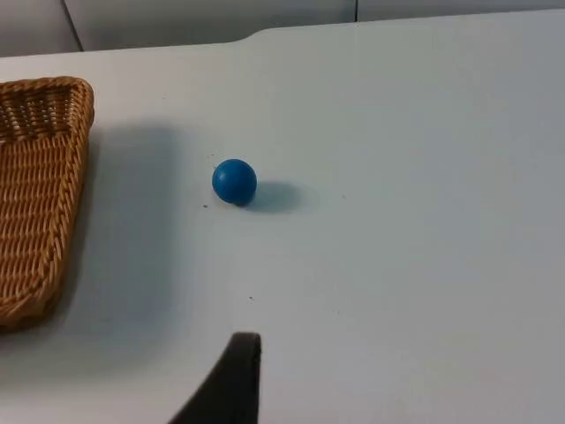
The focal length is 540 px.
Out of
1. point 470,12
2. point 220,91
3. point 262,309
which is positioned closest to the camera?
point 262,309

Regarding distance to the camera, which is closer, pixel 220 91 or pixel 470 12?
pixel 220 91

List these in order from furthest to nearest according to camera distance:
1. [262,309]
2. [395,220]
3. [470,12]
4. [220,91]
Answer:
[470,12] → [220,91] → [395,220] → [262,309]

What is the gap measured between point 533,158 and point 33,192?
510 millimetres

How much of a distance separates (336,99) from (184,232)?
26.4 cm

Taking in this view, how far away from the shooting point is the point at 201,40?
2.641ft

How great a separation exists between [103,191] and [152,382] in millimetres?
224

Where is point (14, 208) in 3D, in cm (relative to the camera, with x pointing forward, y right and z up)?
(52.1, -25.6, 1.8)

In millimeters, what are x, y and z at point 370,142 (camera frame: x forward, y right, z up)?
(591, 97, 93)

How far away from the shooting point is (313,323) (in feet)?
1.444

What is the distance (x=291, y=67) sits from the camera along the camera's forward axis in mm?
696

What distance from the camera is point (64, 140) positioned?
586mm

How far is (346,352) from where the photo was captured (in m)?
0.422

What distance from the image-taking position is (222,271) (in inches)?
18.79

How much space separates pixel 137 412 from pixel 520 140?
47.1 cm

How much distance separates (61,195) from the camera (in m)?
0.486

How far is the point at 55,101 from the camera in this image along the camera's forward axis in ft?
1.866

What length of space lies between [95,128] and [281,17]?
1.084ft

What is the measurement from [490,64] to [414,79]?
0.106 meters

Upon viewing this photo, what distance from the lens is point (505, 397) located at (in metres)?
0.396

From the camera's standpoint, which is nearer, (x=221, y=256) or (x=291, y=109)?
(x=221, y=256)

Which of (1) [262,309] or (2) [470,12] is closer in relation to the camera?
(1) [262,309]

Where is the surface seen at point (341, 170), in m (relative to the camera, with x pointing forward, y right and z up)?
(0.562, 0.062, 0.059)
